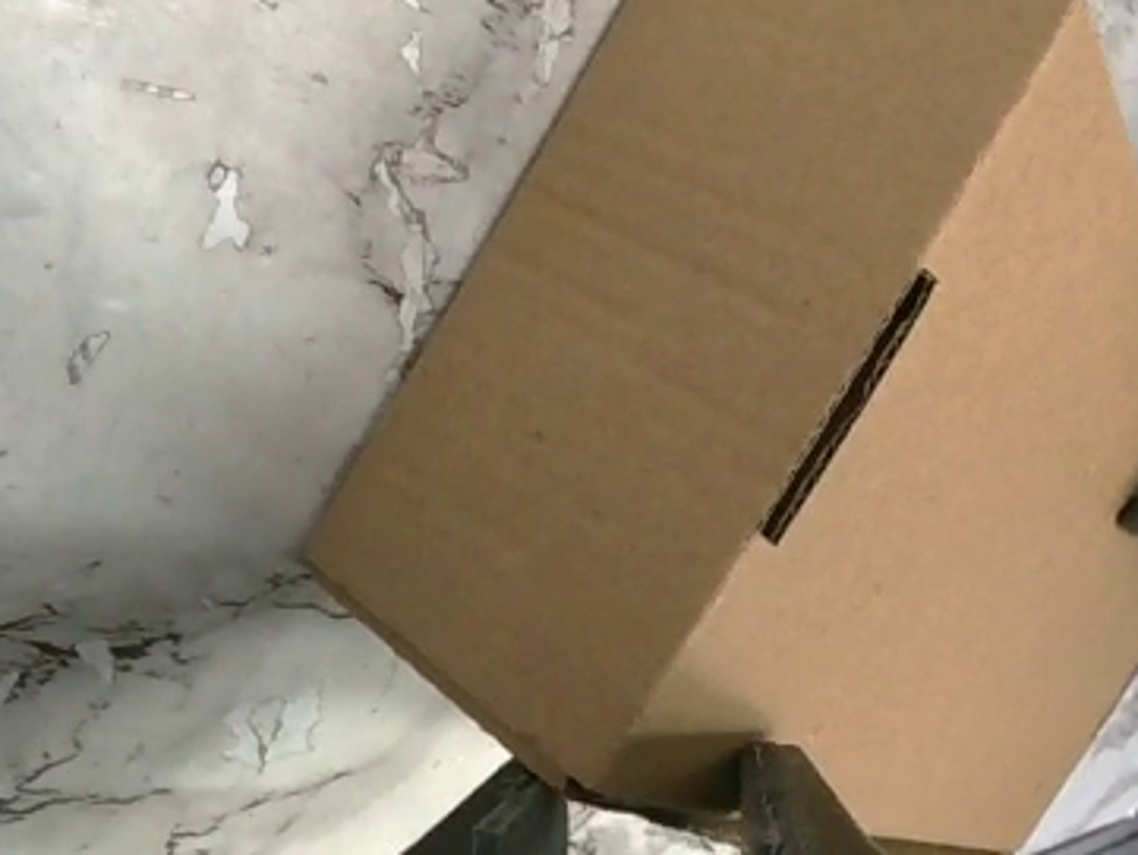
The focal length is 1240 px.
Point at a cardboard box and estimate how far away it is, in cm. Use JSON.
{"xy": [786, 405], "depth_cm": 12.0}
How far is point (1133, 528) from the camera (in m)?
0.21
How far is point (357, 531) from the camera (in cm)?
14.4
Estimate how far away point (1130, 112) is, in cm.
24.8
